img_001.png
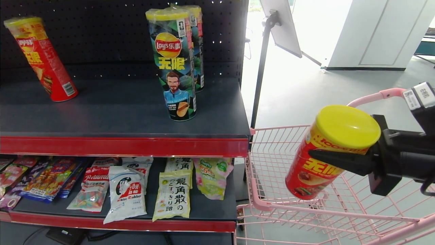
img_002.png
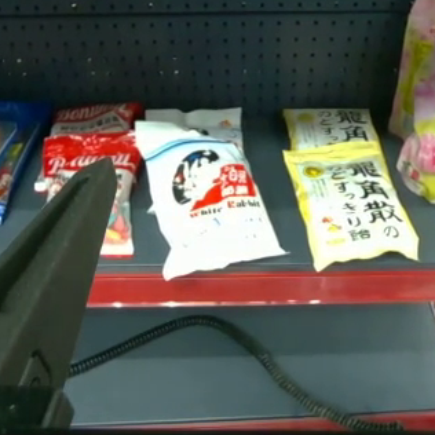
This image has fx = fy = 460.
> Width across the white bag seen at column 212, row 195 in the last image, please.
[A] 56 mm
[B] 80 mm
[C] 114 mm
C
